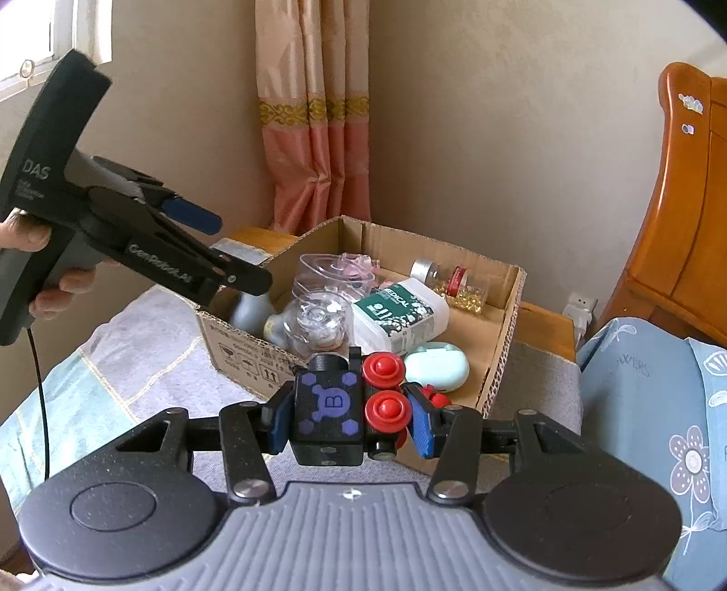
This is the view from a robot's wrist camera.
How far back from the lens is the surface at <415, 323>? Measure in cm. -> Estimated at 30.0 cm.
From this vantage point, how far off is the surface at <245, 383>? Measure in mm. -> About 303 mm.
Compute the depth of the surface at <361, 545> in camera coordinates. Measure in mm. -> It's about 44 mm away.
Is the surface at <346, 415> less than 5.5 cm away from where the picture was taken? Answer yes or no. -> no
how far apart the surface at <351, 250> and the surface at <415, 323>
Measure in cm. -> Around 19.5 cm, point to point.
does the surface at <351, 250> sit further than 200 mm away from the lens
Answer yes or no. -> yes
